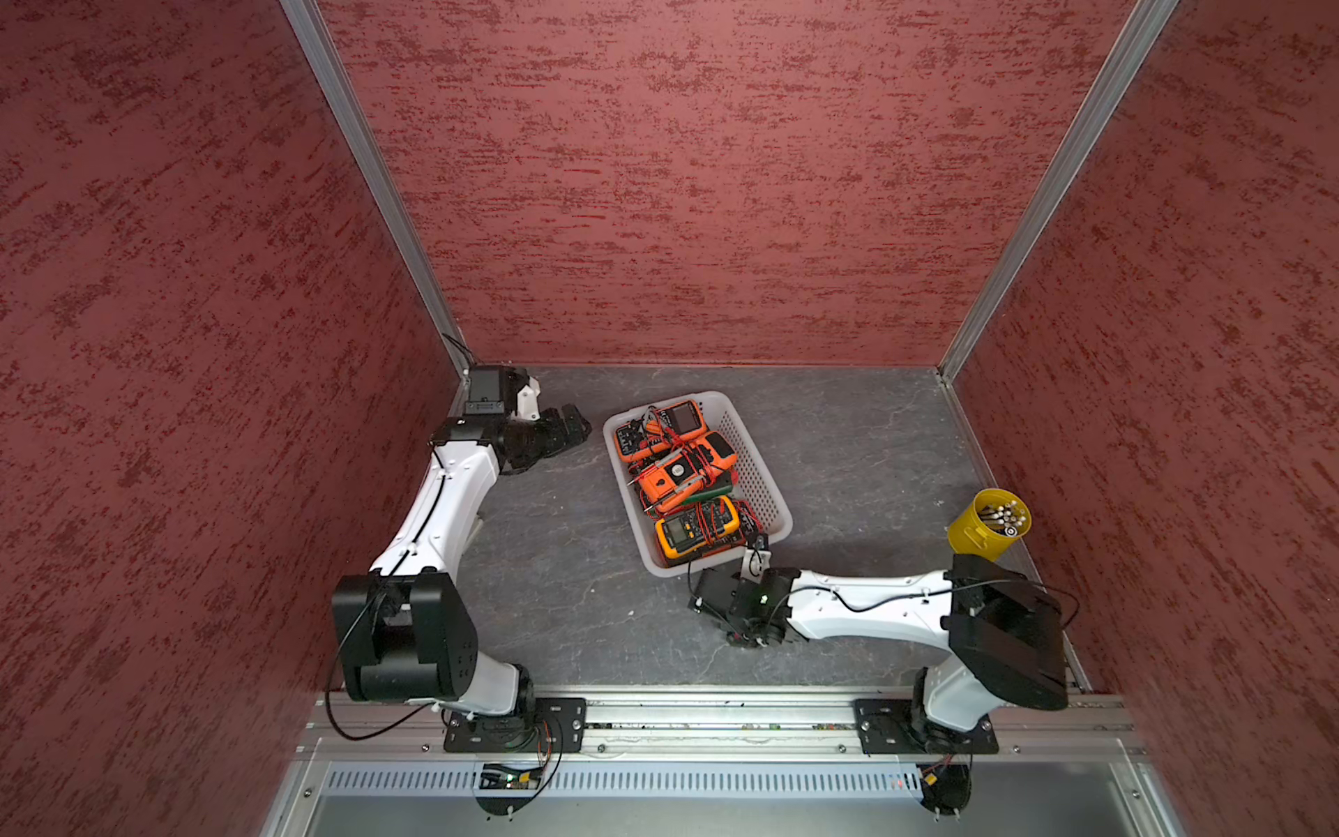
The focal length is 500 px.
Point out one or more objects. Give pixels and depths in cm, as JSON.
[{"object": "large red black multimeter", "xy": [732, 522], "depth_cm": 87.4}]
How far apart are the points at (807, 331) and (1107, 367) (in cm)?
55.8
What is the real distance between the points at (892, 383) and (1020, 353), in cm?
26.8
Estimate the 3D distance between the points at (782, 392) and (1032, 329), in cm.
50.7
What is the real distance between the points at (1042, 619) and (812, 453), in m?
0.623
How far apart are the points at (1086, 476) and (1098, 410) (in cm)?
11.2
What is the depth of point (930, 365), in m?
1.273
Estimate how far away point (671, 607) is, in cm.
87.0
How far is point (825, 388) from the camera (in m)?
1.208
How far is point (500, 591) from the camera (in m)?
0.889
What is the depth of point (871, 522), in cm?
98.2
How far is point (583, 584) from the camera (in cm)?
89.5
